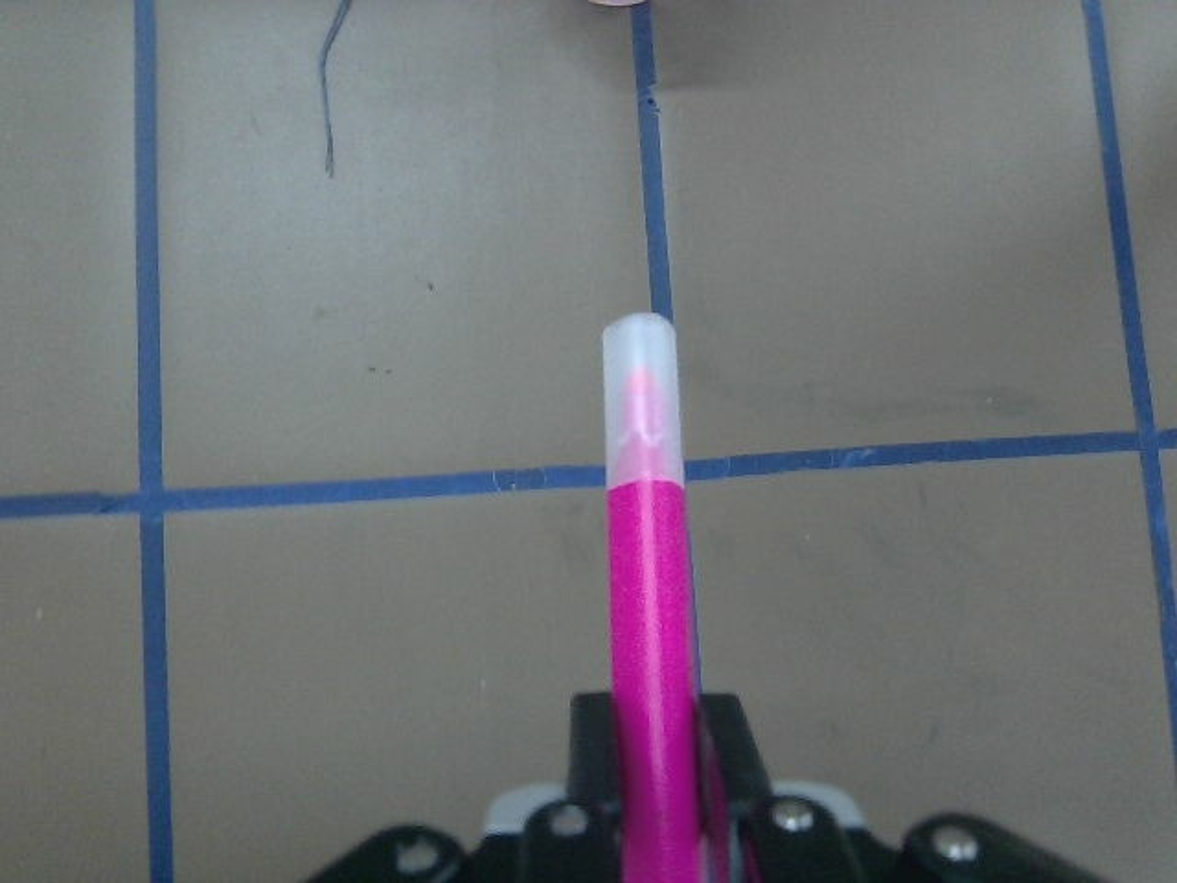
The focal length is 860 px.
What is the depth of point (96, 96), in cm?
40.3
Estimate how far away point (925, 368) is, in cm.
42.2
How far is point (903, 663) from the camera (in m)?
0.408
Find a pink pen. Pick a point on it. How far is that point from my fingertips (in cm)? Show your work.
Where the fingertips would meet: at (655, 749), depth ~ 16.0 cm
Pink pen: at (651, 611), depth ~ 15.4 cm
Forward = object depth - fingertip depth = 15.4 - 16.0 = -0.6 cm
Right of the fingertips ~ -0.1 cm
Down from the fingertips ~ -2.7 cm
Total distance = sqrt(forward**2 + right**2 + down**2) = sqrt((-0.6)**2 + (-0.1)**2 + (-2.7)**2) = 2.8 cm
